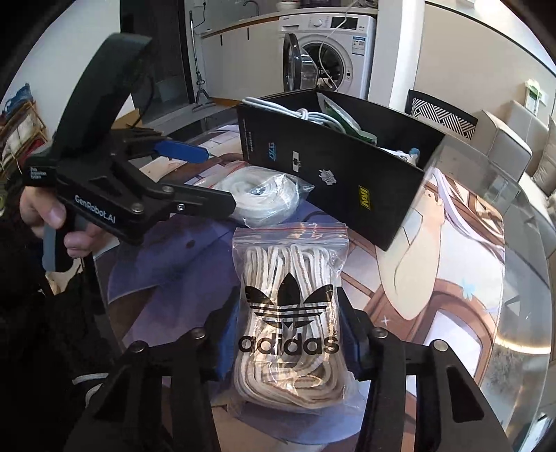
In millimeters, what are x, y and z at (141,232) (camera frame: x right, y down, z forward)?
(-70, -4, 84)

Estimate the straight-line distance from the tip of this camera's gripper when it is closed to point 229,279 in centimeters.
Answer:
4.4

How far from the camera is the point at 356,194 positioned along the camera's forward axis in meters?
0.143

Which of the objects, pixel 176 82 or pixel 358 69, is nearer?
pixel 358 69

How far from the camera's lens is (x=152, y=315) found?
0.396ft

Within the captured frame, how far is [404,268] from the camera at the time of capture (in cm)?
14.4

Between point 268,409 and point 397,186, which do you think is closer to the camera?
point 268,409

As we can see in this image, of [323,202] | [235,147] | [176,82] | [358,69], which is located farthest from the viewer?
[176,82]

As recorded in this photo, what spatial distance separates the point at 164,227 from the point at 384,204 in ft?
0.599

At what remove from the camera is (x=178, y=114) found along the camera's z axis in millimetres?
1774

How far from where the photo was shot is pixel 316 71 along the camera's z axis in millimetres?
820

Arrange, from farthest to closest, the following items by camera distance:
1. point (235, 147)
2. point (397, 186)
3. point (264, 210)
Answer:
point (235, 147)
point (264, 210)
point (397, 186)

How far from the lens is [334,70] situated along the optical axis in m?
0.883

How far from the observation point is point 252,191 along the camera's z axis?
168 millimetres

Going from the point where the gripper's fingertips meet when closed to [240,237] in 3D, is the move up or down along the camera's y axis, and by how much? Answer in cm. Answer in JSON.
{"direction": "up", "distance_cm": 3.8}

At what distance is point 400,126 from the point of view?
0.179 metres

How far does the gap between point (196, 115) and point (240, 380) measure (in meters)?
2.246

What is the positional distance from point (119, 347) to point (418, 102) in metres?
1.729

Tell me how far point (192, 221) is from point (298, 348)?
141mm

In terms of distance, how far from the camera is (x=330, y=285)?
0.365ft

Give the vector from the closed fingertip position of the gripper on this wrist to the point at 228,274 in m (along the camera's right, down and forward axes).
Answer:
(-0.043, -0.013, 0.014)

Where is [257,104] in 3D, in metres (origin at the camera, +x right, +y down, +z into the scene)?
(-0.026, -0.116, 0.154)

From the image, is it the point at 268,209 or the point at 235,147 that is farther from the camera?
the point at 235,147

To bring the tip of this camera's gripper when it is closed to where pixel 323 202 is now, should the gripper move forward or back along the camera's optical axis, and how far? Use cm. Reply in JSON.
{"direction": "forward", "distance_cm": 4.4}

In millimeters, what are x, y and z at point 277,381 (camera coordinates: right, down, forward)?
(-5, 63, 80)

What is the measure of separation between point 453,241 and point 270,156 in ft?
0.634

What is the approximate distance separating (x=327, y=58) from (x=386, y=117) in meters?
1.118
